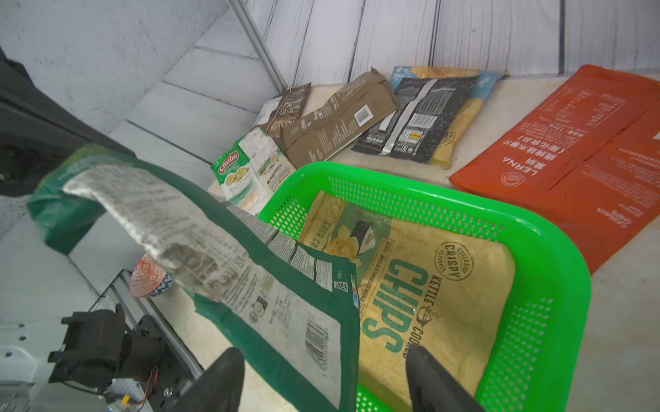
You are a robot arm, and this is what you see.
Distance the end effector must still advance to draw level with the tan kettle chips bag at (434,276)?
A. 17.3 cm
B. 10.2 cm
A
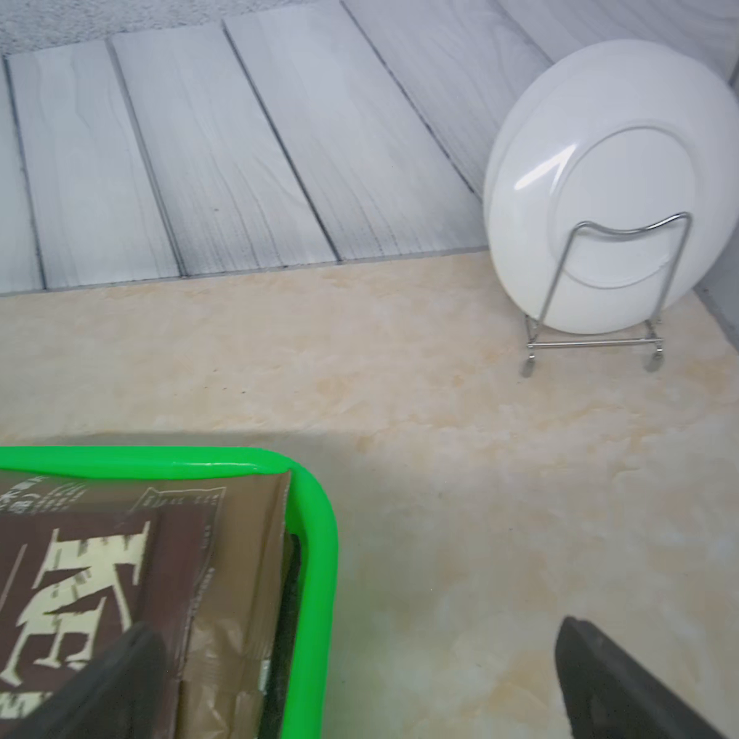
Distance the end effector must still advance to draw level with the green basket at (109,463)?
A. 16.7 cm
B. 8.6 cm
A
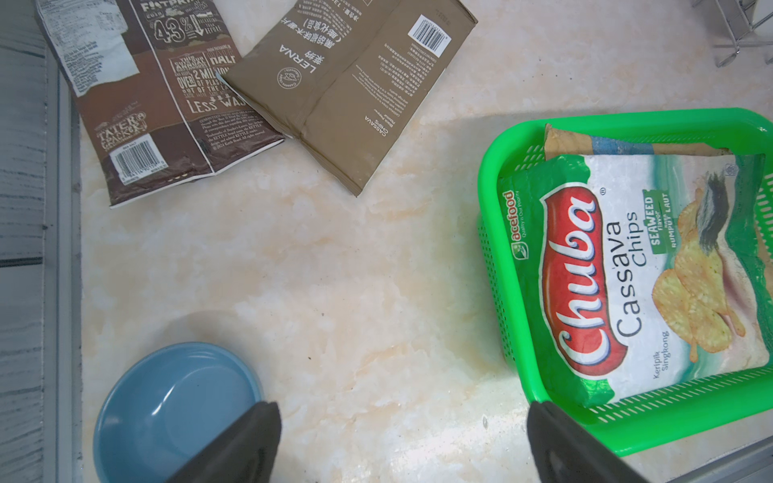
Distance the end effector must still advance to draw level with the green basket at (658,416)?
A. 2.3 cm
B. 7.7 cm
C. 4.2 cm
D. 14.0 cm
B
